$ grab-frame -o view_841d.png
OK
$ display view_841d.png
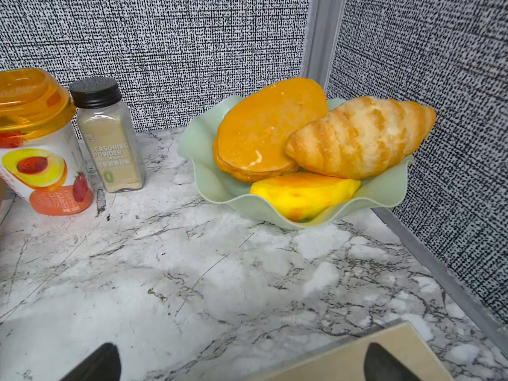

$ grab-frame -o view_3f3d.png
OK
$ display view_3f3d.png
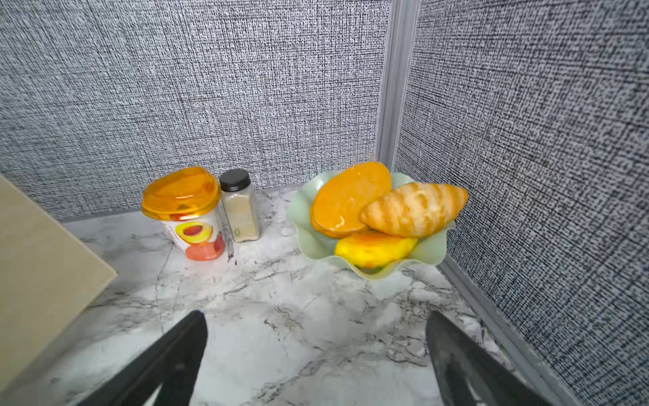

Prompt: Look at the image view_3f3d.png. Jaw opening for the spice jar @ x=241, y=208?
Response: 4 centimetres

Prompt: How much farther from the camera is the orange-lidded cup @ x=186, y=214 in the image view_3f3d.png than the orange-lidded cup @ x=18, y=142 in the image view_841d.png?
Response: 8 centimetres

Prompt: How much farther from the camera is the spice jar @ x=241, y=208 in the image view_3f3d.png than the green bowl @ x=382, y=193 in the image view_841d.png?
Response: 12 centimetres

